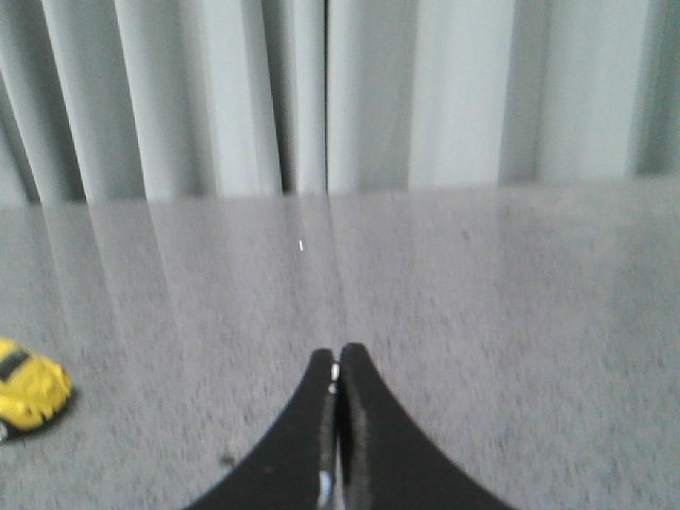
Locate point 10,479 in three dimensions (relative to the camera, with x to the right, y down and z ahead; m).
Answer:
(-0.154, 0.109, 0.242)

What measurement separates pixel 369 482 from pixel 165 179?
0.703 m

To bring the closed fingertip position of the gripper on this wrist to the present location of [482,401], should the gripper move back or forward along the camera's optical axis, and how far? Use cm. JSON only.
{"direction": "forward", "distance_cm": 15.7}

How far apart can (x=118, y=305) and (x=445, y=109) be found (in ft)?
1.470

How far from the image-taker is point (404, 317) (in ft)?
1.193

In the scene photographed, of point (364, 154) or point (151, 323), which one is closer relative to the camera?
point (151, 323)

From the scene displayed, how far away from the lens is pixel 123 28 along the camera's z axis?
24.92 inches

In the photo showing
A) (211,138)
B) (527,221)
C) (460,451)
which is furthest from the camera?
(211,138)

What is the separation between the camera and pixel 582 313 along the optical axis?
35.4 cm

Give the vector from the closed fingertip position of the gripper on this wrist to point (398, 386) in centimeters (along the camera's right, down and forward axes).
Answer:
(3.0, 4.8, 17.4)

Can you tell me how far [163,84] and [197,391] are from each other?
0.492m

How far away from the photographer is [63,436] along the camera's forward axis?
270 millimetres

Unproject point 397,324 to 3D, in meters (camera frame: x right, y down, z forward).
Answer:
(0.037, 0.055, 0.355)

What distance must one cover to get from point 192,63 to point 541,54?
432 mm

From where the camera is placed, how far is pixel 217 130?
0.690m

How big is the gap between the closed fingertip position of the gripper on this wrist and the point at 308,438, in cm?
4.0

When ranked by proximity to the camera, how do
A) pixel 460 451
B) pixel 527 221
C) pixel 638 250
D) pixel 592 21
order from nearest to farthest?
pixel 460 451 → pixel 638 250 → pixel 527 221 → pixel 592 21

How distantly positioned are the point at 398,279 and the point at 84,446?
0.248m

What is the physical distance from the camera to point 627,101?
630 millimetres

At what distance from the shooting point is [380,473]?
68 mm

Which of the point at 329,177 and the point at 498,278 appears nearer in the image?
the point at 498,278

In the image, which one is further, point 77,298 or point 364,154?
point 364,154

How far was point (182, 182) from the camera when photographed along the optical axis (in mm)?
724

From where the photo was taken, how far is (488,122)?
650 mm

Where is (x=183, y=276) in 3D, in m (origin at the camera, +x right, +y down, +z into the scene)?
(-0.139, 0.029, 0.454)

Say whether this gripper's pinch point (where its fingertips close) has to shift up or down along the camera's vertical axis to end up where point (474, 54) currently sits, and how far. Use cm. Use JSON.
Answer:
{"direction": "up", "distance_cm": 25.6}

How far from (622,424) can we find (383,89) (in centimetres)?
49.3
